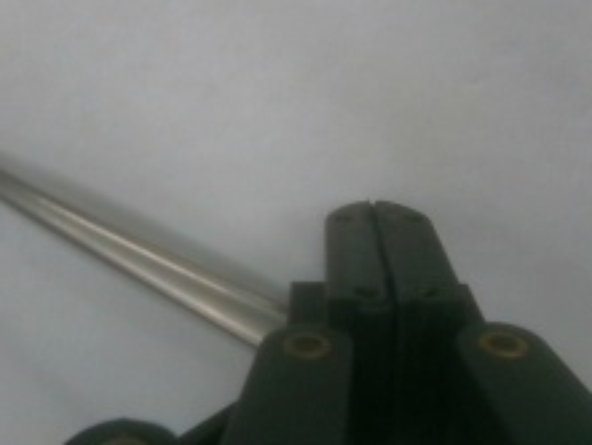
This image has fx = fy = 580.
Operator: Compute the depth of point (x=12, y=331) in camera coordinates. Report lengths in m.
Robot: 0.118 meters
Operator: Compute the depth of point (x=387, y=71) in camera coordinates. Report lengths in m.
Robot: 0.113 meters
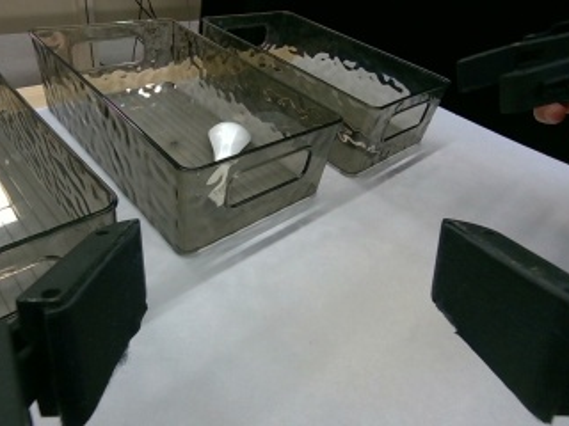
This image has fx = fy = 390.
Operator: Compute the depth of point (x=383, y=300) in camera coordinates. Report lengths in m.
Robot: 0.280 meters
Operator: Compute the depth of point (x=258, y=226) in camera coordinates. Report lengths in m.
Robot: 0.312 meters
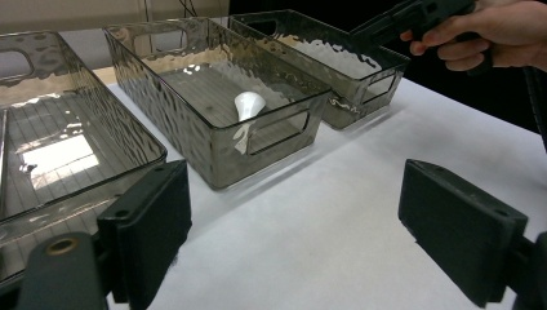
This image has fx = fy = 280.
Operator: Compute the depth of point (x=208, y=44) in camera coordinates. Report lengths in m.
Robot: 0.454 meters
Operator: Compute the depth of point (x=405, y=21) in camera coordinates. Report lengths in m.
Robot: 0.277 meters
